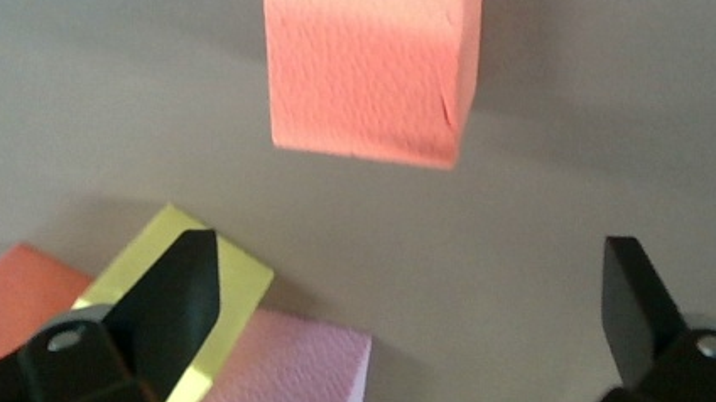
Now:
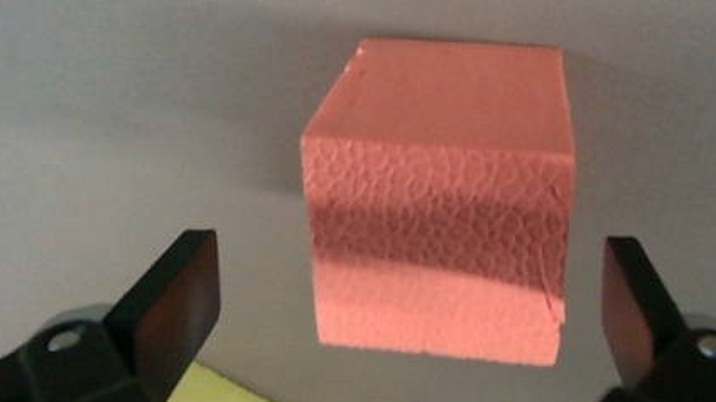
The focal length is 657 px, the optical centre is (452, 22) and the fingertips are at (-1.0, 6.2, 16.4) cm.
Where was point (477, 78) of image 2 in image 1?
out of view
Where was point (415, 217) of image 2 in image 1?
[346, 36]
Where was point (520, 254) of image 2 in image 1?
[424, 69]
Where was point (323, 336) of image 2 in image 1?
[275, 138]
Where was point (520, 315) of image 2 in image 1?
[423, 120]
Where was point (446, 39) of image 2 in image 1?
out of view
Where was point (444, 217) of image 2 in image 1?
[368, 36]
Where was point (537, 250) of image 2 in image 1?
[437, 66]
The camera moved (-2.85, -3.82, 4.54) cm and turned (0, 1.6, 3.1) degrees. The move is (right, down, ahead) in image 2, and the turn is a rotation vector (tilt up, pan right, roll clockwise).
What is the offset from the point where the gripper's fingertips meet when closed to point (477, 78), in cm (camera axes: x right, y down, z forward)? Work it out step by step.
Same point in image 1: out of view, so can't triangulate
Depth by eye ≈ 17.5 cm
Right of the camera = (x − centre x) × depth / focal length = (477 − 452) × 17.5 / 657 = 0.7 cm
Down from the camera = (y − centre y) × depth / focal length = (78 − 22) × 17.5 / 657 = 1.5 cm
Offset = (right, down, depth) − fingertips = (0.7, 1.5, 17.5) − (-1.0, 6.2, 16.4) = (1.7, -4.7, 1.1) cm
Between the fingers? no
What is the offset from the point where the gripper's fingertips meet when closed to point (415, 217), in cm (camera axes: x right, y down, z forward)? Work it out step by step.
Same point in image 1: (346, 36)
Lens distortion: small
With the camera's turn undone = (346, 36) rotated by (0, -1.6, -3.1) degrees = (328, 42)
Parallax in y = 42 − 217 = -175 px
Pixels from centre = 42 − 22 = 20 px
Depth = (focal length × move down − pixels from centre × move ahead) / parallax = (657 × (-3.82) − 20 × 4.54) / (-175) = (-2509.74 − 90.8) / (-175) = -2600.54 / (-175) = 14.9 cm
Right of the camera = (x − centre x) × depth / focal length = (415 − 452) × 14.9 / 657 = -0.8 cm
Down from the camera = (y − centre y) × depth / focal length = (217 − 22) × 14.9 / 657 = 4.4 cm
Offset = (right, down, depth) − fingertips = (-0.8, 4.4, 14.9) − (-1.0, 6.2, 16.4) = (0.2, -1.8, -1.5) cm
Between the fingers? no
